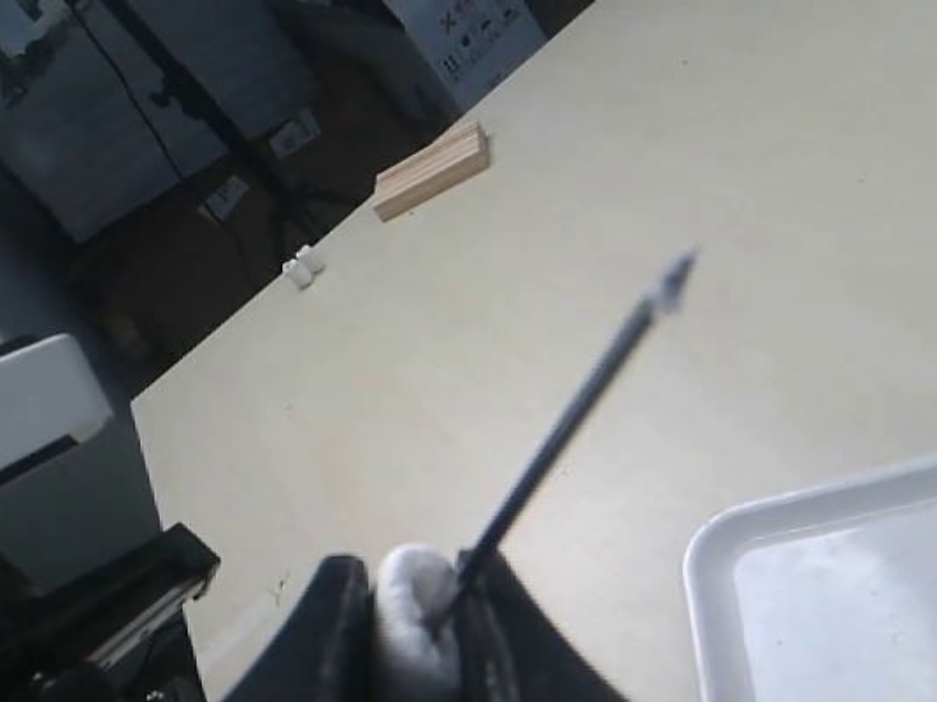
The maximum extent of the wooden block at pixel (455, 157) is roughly 113 mm.
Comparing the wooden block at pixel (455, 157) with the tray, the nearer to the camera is the tray.
